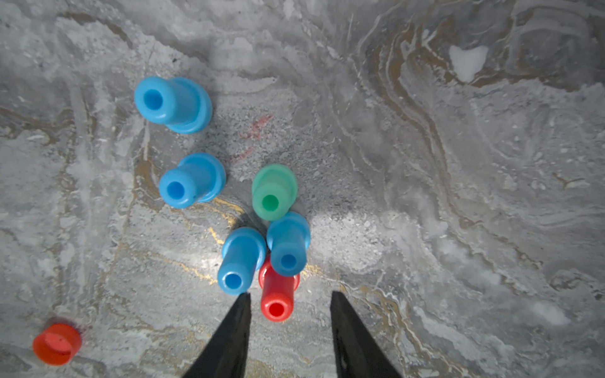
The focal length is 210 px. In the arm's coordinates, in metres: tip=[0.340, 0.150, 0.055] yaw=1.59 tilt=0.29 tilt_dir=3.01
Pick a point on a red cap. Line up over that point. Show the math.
Red cap: pixel (278, 286)
Where the gripper would land: (293, 275)
Offset right in the image ~ -0.008 m
Offset up in the image ~ -0.004 m
Image right, in the arm's axes = (cos(yaw), sin(yaw)) = (cos(1.59), sin(1.59)) = (-0.019, 1.000)
Image up, in the arm's axes = (-sin(yaw), cos(yaw)) = (-1.000, -0.019)
Move = offset right * image right + offset up * image up = -0.008 * (-0.019, 1.000) + (-0.004) * (-1.000, -0.019) = (0.004, -0.008) m
Target = tip + move = (0.340, 0.150) + (0.004, -0.008) = (0.344, 0.142) m
Length of the move = sqrt(0.004**2 + (-0.008)**2) = 0.009 m
Lined up before the move (within 0.02 m)? 0.009 < 0.02, so yes
